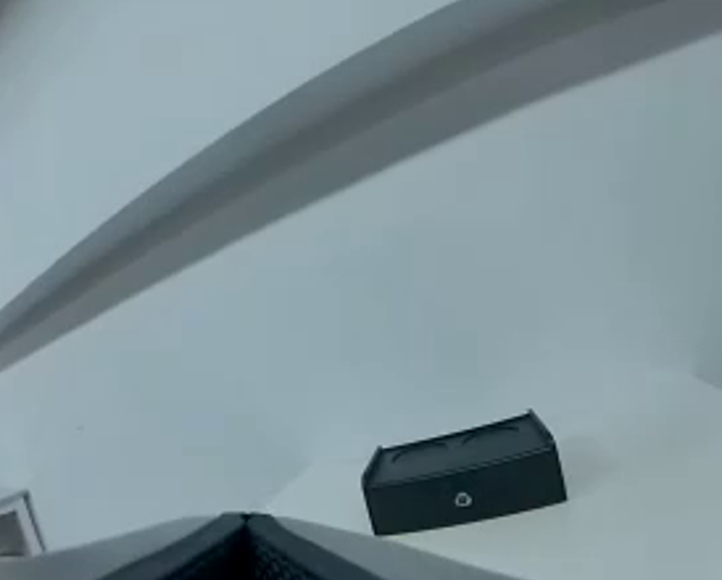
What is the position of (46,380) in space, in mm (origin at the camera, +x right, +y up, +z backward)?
(-1260, -364, -1258)

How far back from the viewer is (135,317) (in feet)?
3.537

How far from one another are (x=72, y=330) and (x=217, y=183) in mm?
826

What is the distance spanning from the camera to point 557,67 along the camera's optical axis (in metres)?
0.754

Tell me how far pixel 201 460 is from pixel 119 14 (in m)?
1.329

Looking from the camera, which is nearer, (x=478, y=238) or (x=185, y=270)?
(x=478, y=238)

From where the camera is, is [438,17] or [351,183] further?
[351,183]

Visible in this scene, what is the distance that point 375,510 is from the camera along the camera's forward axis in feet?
1.642

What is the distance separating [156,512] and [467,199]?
4.187ft

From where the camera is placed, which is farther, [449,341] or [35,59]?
[35,59]

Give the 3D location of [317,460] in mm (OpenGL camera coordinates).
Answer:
(-92, -402, -891)

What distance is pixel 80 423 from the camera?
1.185 m

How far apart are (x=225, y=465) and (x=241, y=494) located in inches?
3.58

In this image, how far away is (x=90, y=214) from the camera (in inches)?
36.00

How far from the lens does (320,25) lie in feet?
2.352

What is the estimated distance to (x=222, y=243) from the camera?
97.8 cm

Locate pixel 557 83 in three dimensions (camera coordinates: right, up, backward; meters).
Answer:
(0.405, 0.408, -0.755)

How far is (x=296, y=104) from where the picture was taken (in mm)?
782

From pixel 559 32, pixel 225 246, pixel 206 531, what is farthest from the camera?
pixel 225 246

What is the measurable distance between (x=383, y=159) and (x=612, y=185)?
455 mm

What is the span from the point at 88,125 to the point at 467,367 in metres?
1.169

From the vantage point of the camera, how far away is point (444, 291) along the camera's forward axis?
817mm

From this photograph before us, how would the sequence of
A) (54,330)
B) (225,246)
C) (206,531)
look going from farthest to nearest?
(54,330) → (225,246) → (206,531)
